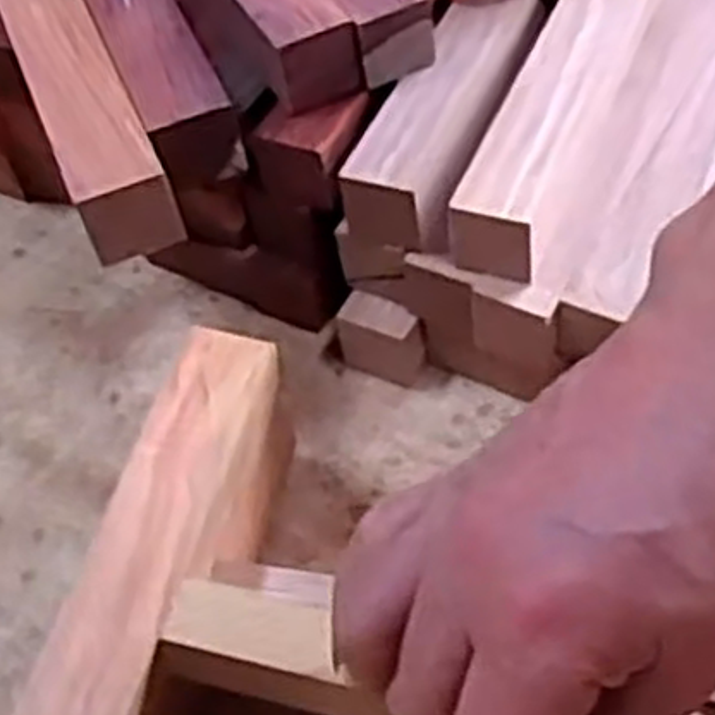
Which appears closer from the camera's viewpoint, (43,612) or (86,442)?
(43,612)

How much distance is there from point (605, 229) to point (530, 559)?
0.200 m

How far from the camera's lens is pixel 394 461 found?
447mm

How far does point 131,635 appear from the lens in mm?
342

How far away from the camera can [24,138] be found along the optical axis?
21.26 inches

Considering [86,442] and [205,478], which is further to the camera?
[86,442]

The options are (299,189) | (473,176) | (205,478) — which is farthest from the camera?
(299,189)

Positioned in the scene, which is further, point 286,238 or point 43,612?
point 286,238

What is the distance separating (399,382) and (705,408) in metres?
0.221

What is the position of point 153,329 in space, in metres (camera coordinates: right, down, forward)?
(-0.085, -0.012, 0.508)

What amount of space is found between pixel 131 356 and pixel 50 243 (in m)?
0.087

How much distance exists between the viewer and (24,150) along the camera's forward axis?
547mm

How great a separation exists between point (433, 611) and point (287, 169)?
215mm

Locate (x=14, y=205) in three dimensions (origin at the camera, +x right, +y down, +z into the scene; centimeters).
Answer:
(-15.8, -7.1, 56.4)

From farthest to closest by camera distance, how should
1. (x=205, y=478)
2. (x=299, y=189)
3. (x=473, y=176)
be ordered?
1. (x=299, y=189)
2. (x=473, y=176)
3. (x=205, y=478)

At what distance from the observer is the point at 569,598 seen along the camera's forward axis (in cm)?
25.0

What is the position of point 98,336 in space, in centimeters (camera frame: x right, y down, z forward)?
(-10.8, -0.9, 50.9)

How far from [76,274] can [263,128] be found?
138 mm

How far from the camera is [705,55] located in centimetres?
48.7

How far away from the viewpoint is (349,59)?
1.437ft

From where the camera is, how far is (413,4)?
1.420 ft

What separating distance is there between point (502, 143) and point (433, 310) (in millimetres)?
67

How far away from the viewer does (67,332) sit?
1.677 ft
